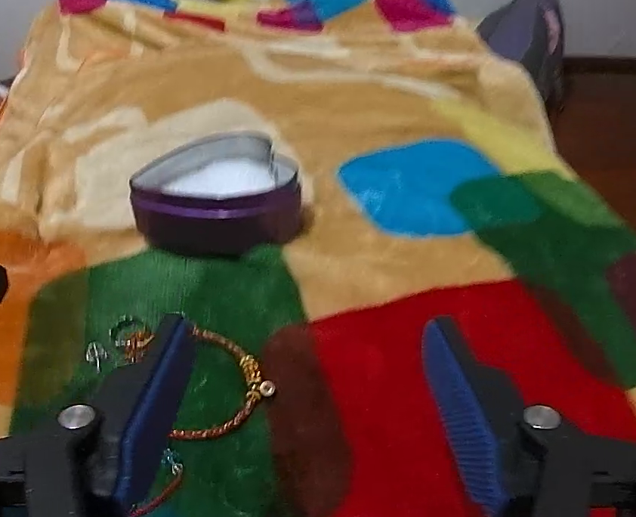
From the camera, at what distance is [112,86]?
425 mm

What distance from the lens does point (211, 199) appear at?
0.781 feet

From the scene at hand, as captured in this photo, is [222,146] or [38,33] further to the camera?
[38,33]

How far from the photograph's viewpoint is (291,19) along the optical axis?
738 mm

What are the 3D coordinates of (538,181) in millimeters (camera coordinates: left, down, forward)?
(-151, -49, 290)

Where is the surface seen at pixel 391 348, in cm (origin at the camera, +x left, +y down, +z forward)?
(-3.2, 4.0, 20.0)

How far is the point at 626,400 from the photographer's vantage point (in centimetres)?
16.9

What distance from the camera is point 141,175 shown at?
0.266 meters

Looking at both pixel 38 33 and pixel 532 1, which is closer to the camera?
pixel 38 33

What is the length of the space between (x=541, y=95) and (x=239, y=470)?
1.421m

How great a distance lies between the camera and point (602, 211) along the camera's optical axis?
0.270m

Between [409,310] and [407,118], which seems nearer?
[409,310]

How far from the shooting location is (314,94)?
0.390 metres

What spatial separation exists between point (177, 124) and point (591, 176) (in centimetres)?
118.8

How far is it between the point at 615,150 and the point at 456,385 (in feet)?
4.864

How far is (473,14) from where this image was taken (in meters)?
1.393

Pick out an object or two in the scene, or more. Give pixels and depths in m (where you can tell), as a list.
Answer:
- jewelry (198,376)
- blanket (394,391): 0.186 m

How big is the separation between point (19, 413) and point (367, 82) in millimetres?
383
